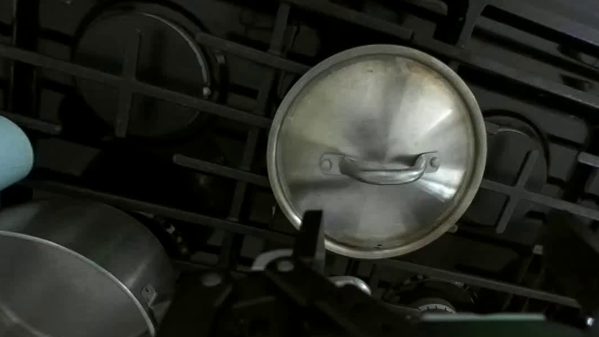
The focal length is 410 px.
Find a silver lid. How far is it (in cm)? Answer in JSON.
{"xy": [377, 131], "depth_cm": 35.1}
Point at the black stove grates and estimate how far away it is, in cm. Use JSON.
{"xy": [197, 102], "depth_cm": 33.2}
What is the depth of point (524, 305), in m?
0.459
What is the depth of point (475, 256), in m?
0.447
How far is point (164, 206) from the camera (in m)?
0.363
